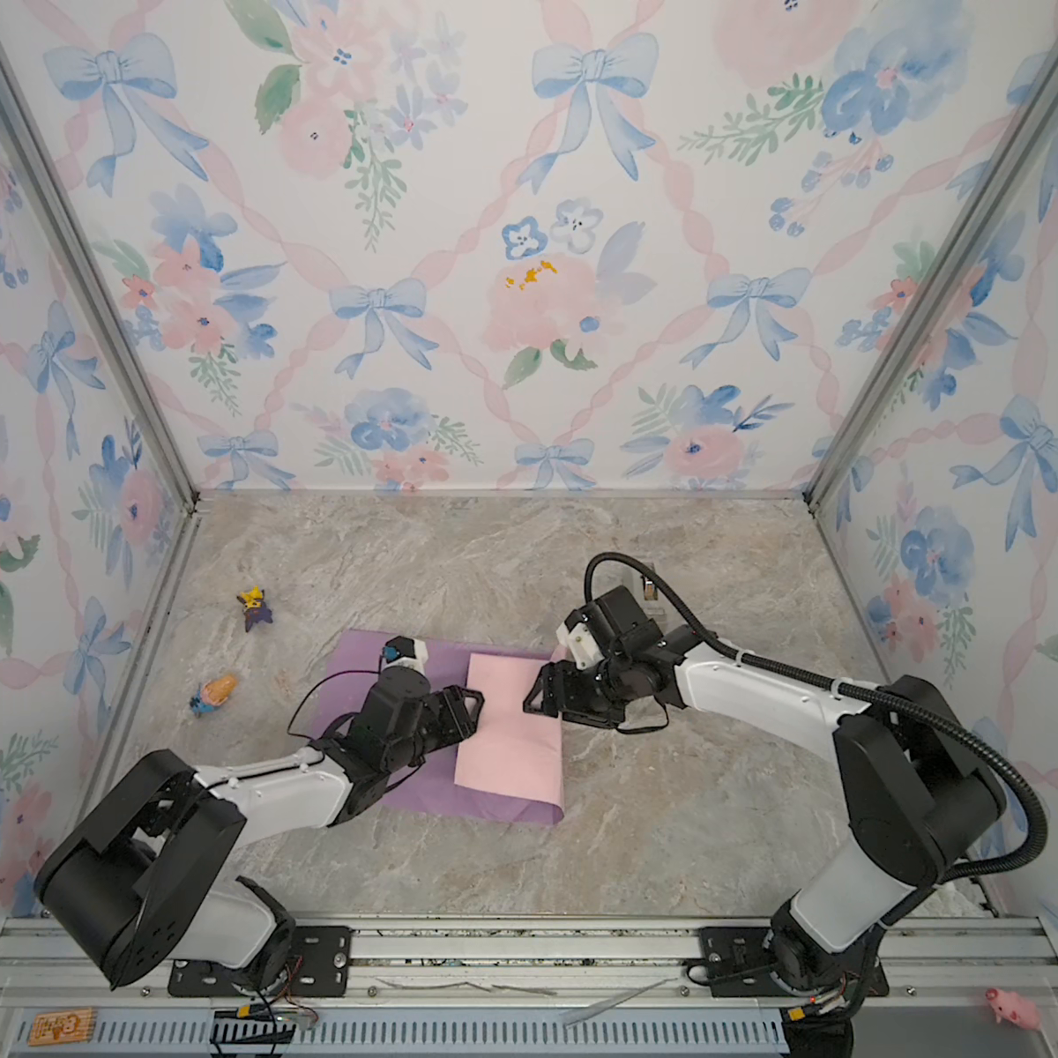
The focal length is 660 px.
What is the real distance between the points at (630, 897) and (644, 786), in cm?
14.5
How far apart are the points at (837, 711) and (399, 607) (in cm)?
69.8
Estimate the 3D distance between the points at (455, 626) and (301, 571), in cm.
28.9
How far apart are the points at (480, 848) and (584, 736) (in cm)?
21.7
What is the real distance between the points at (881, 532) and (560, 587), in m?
0.55
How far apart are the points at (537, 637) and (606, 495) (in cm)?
36.2
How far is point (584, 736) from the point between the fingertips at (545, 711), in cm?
8.4
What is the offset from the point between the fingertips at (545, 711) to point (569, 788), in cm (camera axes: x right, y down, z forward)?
3.2, 10.1, -1.4
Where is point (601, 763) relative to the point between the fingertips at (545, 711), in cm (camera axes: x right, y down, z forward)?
8.0, 7.3, 1.0
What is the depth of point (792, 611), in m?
1.08
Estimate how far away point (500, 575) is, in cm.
113.0
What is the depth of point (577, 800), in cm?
88.1
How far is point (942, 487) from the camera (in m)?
0.95
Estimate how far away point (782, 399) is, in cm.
113.5
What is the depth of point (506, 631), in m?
1.06
